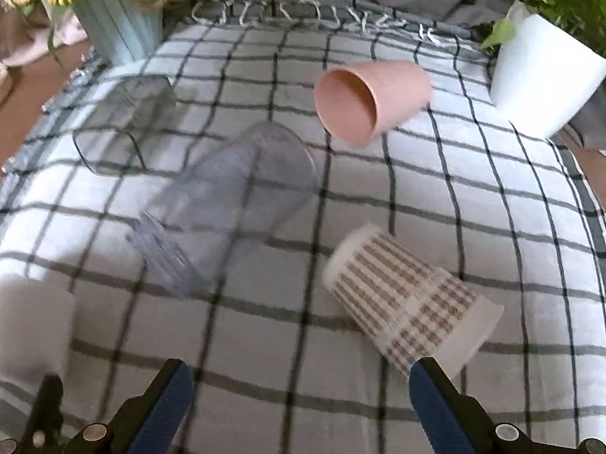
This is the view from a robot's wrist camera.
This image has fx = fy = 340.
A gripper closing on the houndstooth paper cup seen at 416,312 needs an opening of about 5.3 centimetres.
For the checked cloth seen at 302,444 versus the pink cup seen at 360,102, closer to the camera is the checked cloth.
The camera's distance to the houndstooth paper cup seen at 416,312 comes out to 16.3 centimetres.
